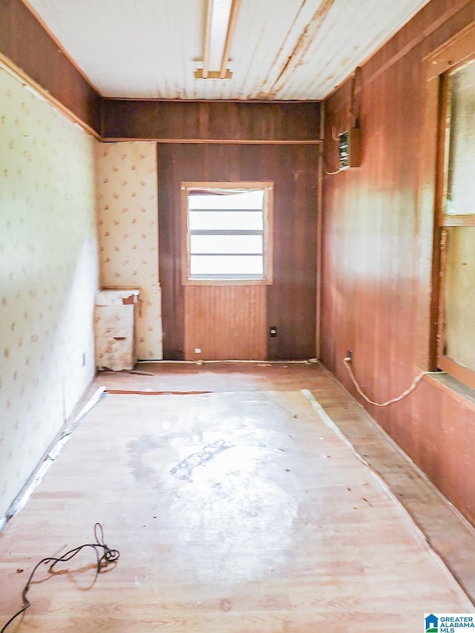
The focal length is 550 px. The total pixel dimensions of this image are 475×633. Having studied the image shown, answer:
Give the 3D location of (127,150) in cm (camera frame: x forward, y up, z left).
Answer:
(557, 167, 111)

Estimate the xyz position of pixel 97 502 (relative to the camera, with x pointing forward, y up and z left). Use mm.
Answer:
(2893, -970, 731)

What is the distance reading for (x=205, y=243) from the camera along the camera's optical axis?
19.2 feet

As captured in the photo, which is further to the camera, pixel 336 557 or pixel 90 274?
pixel 90 274

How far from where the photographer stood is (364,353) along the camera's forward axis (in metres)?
4.32

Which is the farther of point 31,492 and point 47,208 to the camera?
point 47,208

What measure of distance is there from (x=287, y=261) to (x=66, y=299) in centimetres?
251

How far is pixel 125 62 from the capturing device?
4.27m

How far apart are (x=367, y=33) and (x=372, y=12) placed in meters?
0.37

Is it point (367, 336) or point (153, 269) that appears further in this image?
point (153, 269)

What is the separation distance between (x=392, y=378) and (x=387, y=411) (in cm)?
25

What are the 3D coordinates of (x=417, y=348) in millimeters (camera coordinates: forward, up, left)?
(3232, -186, -1051)

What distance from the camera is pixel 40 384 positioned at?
136 inches

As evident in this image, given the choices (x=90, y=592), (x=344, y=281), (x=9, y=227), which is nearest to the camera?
(x=90, y=592)

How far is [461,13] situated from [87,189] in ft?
11.3

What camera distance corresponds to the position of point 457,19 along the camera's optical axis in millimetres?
2734

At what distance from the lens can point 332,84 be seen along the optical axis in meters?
4.88

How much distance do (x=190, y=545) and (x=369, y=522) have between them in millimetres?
874

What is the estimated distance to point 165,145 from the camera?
5613mm

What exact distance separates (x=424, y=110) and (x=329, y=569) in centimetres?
247

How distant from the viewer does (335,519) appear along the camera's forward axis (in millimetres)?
2721

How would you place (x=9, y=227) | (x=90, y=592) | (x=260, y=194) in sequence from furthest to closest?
(x=260, y=194) → (x=9, y=227) → (x=90, y=592)

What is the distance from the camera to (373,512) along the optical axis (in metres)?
2.77
